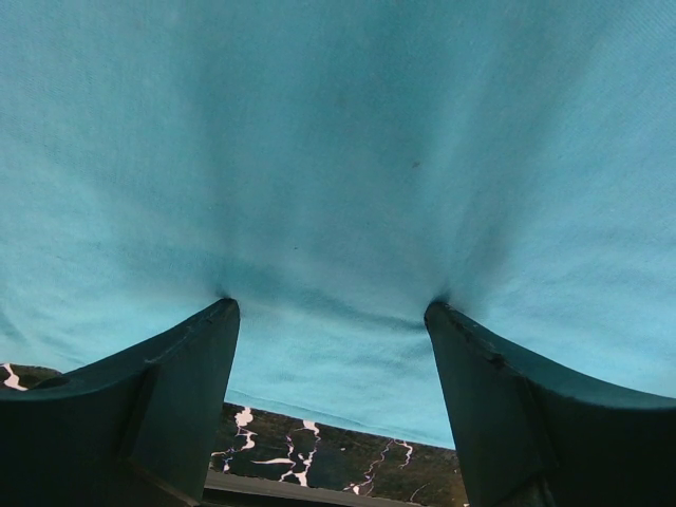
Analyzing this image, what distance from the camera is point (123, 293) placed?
14.7 centimetres

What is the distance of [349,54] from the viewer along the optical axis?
0.316 ft

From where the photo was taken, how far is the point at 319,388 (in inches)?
7.14

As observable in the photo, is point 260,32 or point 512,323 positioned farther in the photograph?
point 512,323

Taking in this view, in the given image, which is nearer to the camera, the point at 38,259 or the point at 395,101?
the point at 395,101

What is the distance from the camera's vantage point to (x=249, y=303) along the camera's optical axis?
0.488ft

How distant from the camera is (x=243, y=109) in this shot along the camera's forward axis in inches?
4.12

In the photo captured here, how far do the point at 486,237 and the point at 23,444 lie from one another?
0.390 ft

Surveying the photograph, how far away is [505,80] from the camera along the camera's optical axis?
9.9cm

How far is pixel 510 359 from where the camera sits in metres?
0.092

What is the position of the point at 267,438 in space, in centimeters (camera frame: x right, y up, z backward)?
(-3.7, -9.4, -21.2)

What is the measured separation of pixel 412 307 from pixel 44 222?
12.4 centimetres

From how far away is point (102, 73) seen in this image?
10.0cm

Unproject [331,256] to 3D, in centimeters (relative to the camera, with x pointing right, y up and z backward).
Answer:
(-0.3, 0.0, -13.4)

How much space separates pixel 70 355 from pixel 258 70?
14.5 cm

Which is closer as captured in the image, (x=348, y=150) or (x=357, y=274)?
(x=348, y=150)

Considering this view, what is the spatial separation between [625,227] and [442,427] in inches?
4.89
